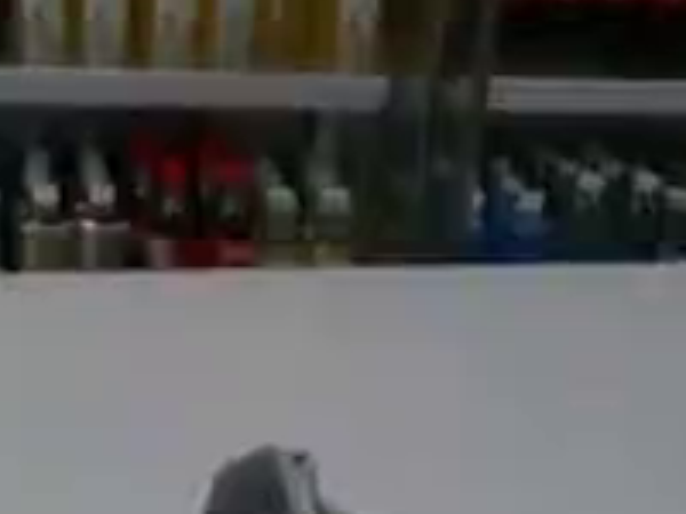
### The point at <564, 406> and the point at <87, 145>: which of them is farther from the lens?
The point at <87, 145>.

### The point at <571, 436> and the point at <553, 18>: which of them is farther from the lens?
The point at <553, 18>.

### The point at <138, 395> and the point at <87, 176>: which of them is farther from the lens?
The point at <87, 176>.

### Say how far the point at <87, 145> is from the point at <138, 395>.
About 108 cm.

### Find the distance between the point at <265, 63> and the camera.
About 136 cm.

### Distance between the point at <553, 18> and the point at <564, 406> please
About 103 cm.

